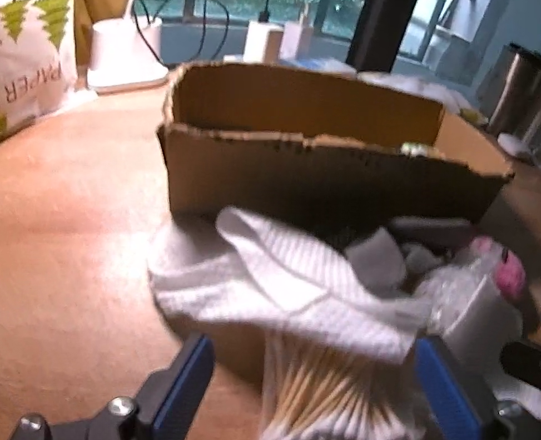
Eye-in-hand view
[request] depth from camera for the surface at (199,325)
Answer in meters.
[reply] 0.166 meters.
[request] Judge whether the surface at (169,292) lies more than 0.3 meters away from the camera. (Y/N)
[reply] N.
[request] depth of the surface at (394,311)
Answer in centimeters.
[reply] 13.6 centimeters.
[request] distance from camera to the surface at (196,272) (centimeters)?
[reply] 16.9 centimeters.
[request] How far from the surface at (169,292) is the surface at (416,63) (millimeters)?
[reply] 2306 millimeters.
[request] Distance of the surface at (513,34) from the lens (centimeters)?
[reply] 151.9 centimeters.
